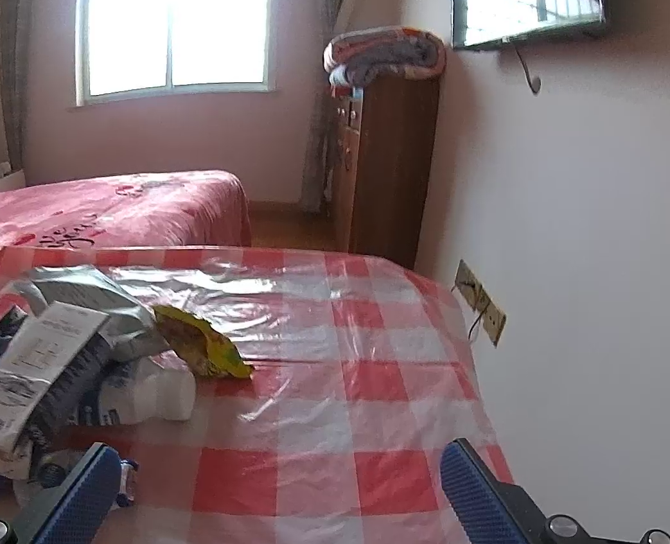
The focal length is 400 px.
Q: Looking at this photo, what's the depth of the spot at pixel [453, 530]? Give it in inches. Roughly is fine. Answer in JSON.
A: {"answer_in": 9}
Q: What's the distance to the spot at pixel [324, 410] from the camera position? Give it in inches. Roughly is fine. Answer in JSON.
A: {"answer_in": 12}
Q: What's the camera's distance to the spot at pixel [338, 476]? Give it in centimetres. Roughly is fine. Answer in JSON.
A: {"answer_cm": 25}
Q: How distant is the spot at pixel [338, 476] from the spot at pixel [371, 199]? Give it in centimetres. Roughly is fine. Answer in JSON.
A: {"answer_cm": 146}
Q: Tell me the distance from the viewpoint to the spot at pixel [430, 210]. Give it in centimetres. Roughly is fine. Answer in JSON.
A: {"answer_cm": 158}
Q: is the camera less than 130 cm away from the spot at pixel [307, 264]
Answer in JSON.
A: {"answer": true}
